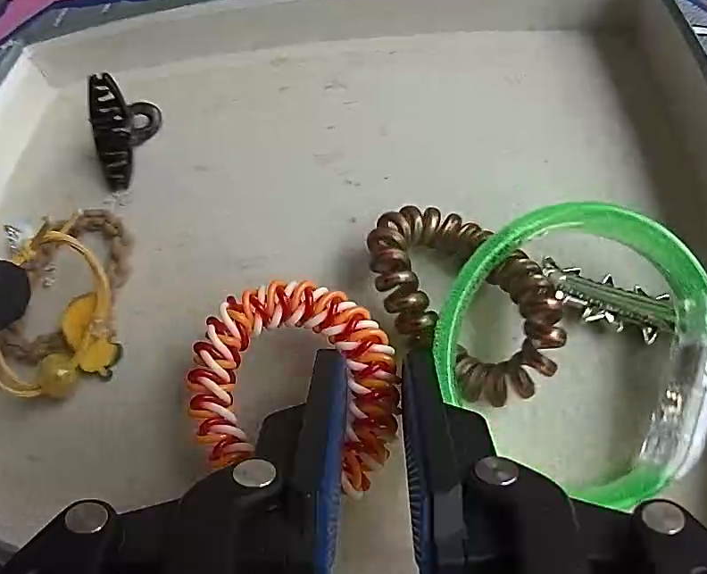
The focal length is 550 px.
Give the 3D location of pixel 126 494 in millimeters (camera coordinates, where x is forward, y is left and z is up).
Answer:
(140, 64, -60)

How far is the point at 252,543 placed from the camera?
0.073 metres

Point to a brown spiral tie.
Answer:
(400,263)

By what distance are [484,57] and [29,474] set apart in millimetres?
219

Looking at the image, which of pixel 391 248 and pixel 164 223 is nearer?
pixel 391 248

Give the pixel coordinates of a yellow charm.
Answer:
(80, 335)

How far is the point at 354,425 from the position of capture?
12.1 cm

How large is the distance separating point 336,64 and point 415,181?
6.8 centimetres

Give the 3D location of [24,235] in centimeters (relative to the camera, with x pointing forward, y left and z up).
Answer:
(18.4, 12.6, 1.7)

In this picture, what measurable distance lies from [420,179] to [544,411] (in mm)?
82

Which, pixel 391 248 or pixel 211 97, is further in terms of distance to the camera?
pixel 211 97

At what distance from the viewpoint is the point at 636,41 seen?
18.0 cm

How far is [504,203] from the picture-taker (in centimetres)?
16.3

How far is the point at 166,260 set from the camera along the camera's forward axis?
0.571 feet

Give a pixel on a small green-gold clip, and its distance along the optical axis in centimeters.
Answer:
(616,307), 13.6 centimeters

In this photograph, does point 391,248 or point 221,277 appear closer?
point 391,248

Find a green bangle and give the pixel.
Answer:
(571,223)

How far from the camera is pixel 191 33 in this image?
0.212 meters

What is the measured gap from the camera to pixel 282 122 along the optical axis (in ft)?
0.637

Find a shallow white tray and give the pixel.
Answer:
(385, 101)

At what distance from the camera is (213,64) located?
8.61 inches

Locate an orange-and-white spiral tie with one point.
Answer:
[271,317]

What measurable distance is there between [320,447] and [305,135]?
0.424 feet
